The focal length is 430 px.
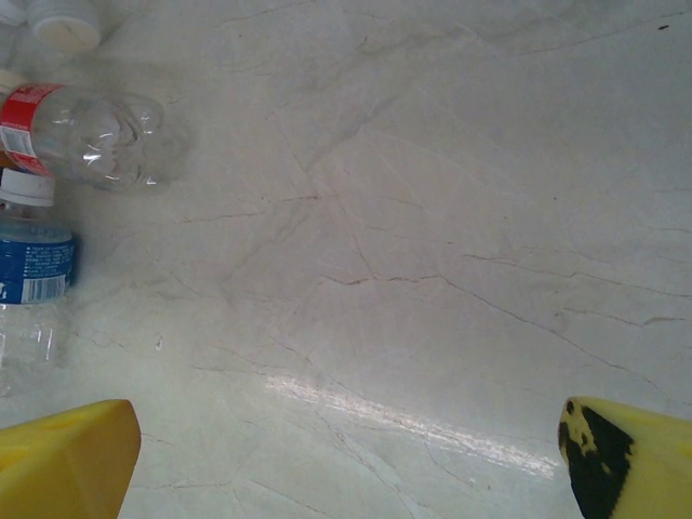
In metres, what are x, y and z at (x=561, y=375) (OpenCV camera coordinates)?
(0.103, 0.054, 0.197)

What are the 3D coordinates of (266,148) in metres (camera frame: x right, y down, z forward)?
(-0.045, -0.067, 0.255)

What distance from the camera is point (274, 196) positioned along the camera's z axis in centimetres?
25.5

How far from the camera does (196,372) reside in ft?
0.944

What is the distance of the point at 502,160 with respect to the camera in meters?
0.202

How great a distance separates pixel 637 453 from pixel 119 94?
347 mm

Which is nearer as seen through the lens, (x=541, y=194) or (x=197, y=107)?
(x=541, y=194)

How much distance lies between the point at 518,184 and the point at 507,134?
0.080ft

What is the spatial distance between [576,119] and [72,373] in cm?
38.9

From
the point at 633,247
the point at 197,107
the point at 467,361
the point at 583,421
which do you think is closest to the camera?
the point at 583,421

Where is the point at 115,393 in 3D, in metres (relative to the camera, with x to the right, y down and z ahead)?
(-0.173, 0.101, 0.323)

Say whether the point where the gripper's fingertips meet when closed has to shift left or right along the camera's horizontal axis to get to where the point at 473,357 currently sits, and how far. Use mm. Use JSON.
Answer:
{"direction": "right", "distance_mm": 65}

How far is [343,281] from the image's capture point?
24.0 cm

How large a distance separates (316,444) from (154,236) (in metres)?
0.178

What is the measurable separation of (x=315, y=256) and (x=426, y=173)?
0.255 ft

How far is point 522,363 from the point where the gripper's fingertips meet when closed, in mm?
141

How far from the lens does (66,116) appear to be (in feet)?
0.816

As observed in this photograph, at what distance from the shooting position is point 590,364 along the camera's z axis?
0.192m

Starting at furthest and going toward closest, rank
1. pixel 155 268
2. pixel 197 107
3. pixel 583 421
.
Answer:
pixel 155 268, pixel 197 107, pixel 583 421

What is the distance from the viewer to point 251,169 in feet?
0.854

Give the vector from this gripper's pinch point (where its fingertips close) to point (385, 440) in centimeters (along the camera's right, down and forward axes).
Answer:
(2.3, 6.5, 14.2)

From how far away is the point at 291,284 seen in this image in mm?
254

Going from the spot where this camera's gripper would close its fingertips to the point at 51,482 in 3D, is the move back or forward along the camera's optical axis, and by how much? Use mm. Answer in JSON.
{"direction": "back", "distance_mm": 25}

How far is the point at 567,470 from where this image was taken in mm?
198

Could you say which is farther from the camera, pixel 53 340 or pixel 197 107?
pixel 53 340

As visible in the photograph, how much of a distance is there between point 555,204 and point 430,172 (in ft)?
0.198

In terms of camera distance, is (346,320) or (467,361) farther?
(346,320)
